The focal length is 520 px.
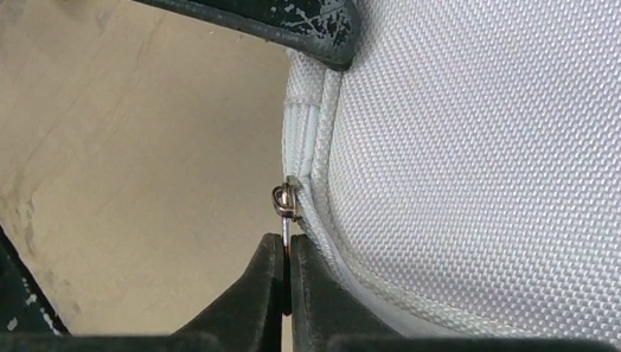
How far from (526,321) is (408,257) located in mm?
29

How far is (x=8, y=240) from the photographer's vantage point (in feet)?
1.235

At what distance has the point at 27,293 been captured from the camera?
1.150 ft

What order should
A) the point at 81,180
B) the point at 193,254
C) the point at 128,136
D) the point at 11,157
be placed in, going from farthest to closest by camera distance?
1. the point at 11,157
2. the point at 81,180
3. the point at 128,136
4. the point at 193,254

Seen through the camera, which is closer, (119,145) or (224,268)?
(224,268)

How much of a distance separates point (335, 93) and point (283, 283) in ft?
0.190

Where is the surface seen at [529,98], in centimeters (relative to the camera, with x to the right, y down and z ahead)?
(4.8, -1.7, 11.4)

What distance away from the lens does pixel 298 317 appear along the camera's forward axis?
8.8cm

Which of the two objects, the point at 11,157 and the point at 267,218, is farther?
the point at 11,157

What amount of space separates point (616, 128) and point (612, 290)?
32 millimetres

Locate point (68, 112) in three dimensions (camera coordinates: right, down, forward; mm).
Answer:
(-163, -43, 342)

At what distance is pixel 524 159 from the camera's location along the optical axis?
0.113 m

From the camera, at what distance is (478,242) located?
0.115m

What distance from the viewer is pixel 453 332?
114 millimetres

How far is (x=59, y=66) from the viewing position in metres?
0.350

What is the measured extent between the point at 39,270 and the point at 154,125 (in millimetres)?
147

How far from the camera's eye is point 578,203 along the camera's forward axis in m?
0.105

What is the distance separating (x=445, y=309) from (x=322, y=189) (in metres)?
0.042

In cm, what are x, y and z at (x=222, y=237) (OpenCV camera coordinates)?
(-4.6, 3.2, 26.6)

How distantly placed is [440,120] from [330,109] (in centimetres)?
3.0

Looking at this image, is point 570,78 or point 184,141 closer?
point 570,78

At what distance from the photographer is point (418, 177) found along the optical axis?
12.4 centimetres

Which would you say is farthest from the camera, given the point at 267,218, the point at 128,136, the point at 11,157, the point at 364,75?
the point at 11,157
